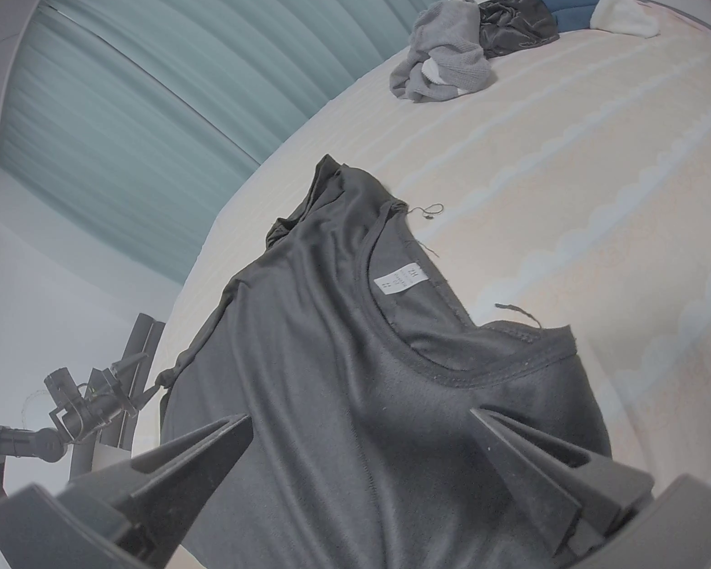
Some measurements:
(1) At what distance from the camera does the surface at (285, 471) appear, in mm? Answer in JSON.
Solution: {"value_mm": 135}
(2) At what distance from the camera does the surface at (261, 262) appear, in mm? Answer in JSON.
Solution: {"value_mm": 333}
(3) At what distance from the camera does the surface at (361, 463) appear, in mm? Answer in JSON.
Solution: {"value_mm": 110}
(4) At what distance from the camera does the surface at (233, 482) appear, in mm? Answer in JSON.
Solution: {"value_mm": 159}
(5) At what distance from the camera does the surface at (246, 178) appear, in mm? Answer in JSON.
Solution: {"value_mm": 1465}
